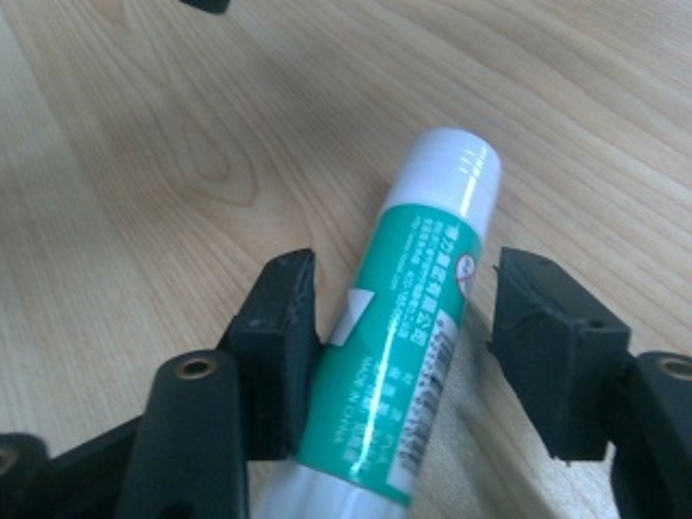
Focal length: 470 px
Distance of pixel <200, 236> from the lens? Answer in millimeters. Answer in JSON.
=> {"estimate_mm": 133}
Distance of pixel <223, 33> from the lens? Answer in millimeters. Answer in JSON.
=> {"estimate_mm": 188}
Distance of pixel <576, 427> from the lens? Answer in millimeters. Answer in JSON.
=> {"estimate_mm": 69}
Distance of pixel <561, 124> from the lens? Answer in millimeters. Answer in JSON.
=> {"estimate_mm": 147}
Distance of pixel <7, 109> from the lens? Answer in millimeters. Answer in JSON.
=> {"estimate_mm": 171}
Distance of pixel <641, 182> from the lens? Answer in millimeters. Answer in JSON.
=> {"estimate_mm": 131}
